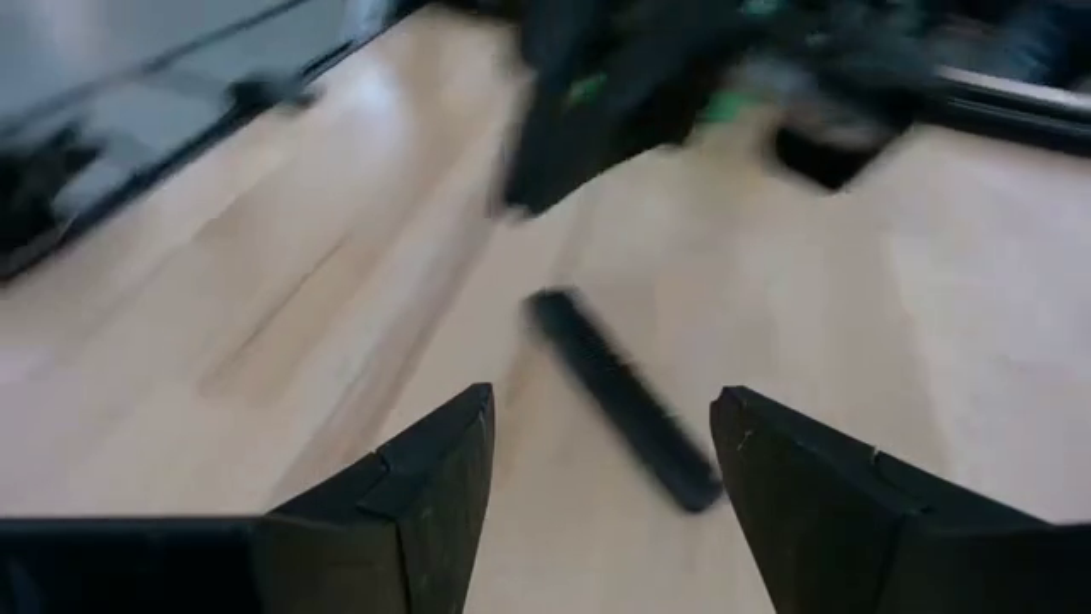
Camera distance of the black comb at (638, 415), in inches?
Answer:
Around 9.4 in.
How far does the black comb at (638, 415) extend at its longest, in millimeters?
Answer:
Around 129 mm.
